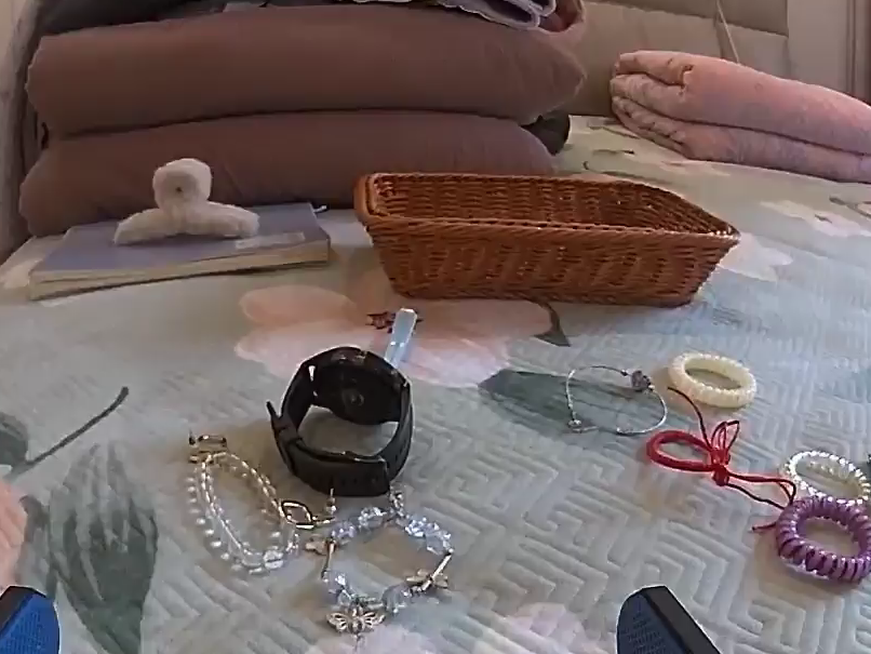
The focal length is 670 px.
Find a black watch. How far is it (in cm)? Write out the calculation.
Position in the image: (353, 384)
Endpoints: (339, 347), (339, 495)
Size in pixels = 495 - 347 = 148 px
True size ≈ 6.9 cm
Depth = focal length · true size / size in pixels = 670 · 6.9 / 148 = 31.2 cm
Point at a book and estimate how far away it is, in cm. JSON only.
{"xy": [83, 262], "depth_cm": 54.7}
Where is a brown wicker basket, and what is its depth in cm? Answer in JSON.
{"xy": [450, 232], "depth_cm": 42.1}
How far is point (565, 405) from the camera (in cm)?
34.0
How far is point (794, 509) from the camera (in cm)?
24.3
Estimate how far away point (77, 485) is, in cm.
29.2
